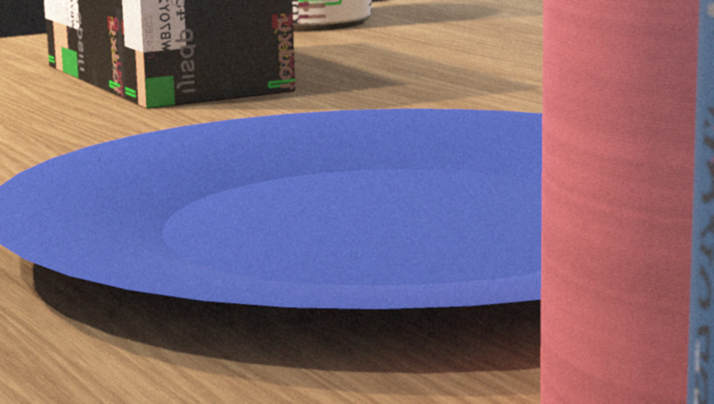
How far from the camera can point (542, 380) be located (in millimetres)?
303

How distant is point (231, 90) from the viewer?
0.650m

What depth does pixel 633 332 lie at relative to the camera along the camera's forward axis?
270 millimetres

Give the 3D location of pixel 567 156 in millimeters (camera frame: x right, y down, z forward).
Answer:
(37, -8, 278)

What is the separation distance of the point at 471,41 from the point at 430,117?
0.858 feet

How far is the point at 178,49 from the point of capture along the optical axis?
0.635m

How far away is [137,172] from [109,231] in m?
0.063

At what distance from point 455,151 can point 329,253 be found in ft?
0.359

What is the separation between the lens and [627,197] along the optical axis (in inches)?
10.46

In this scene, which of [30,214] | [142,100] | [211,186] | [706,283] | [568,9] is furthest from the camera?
[142,100]

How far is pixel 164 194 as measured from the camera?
46.7 centimetres

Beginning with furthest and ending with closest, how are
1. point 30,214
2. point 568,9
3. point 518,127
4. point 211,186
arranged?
point 518,127 > point 211,186 > point 30,214 > point 568,9

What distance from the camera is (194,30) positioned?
25.06 inches

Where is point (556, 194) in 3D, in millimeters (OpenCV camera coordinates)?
(36, -1, 284)

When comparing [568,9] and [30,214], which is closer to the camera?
[568,9]

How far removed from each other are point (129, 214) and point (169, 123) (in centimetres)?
16.7

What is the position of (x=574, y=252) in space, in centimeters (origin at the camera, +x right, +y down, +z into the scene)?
(3.8, 0.9, 27.9)

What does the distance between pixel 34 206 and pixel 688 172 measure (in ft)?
0.736

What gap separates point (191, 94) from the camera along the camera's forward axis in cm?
64.2

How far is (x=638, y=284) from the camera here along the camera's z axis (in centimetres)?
26.7

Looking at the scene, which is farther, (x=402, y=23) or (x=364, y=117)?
(x=402, y=23)

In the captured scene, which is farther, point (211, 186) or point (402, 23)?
point (402, 23)

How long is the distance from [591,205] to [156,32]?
1.253ft
